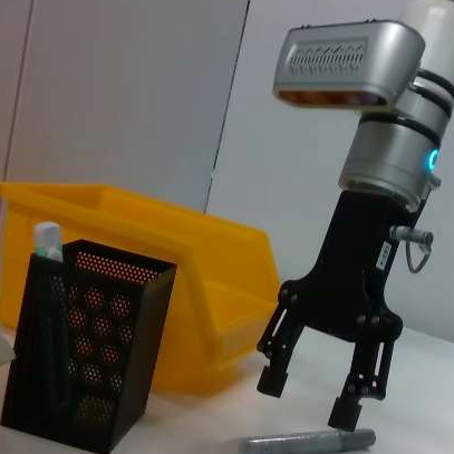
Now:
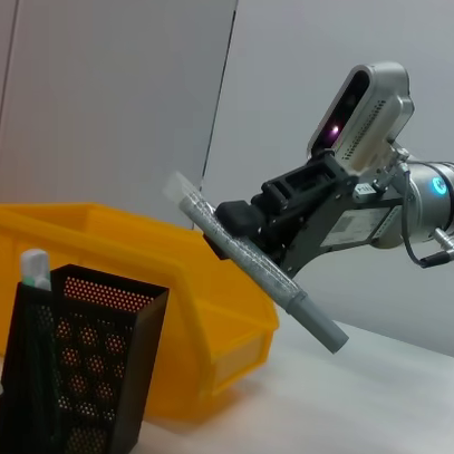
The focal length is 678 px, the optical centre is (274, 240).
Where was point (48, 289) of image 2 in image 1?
[60, 260]
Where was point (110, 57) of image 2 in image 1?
[125, 42]
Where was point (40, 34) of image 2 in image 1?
[57, 17]
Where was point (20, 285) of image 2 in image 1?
[33, 256]
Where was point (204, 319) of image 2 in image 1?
[212, 299]
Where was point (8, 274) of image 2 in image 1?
[22, 250]
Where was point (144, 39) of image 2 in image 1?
[158, 25]
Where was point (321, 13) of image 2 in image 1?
[335, 2]
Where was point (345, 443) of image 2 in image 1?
hidden
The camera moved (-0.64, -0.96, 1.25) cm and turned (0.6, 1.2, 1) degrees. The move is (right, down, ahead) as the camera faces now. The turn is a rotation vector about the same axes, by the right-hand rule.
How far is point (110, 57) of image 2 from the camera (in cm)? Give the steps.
In image 1: (125, 42)
Lens distortion: small
Without the rotation = (125, 42) rotated by (-0.6, -1.2, -1) degrees = (107, 51)
Parallax in y = 51 - 57 = -6 px, too small to triangulate
Estimated depth ~ 73.3 cm
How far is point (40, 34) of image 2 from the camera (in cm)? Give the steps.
In image 1: (57, 17)
Lens distortion: small
Without the rotation = (57, 17) rotated by (-0.6, -1.2, -1) degrees = (38, 27)
Parallax in y = 27 - 34 = -7 px, too small to triangulate
Estimated depth ~ 62.7 cm
